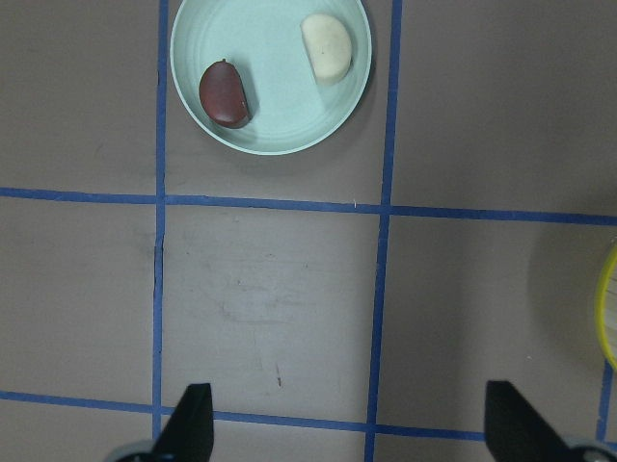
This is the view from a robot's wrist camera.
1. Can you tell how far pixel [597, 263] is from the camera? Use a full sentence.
The distance from the camera to pixel [597, 263] comes out to 45.3 cm.
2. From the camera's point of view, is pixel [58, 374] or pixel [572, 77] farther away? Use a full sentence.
Of pixel [572, 77] and pixel [58, 374], the camera is farther from pixel [58, 374].
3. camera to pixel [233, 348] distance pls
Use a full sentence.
The z-distance from the camera to pixel [233, 348] is 49.1 cm.
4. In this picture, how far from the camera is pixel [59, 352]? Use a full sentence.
The range from the camera to pixel [59, 352] is 50.7 cm.
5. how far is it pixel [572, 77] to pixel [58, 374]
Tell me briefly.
Straight-line distance, pixel [572, 77] to pixel [58, 374]: 63.8 cm.
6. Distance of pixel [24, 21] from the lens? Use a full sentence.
Pixel [24, 21] lies at roughly 47.7 cm from the camera.
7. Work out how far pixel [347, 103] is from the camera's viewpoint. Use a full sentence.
The distance from the camera to pixel [347, 103] comes out to 44.0 cm.
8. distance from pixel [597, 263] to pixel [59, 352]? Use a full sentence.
The estimated distance from pixel [59, 352] to pixel [597, 263] is 59.1 cm.
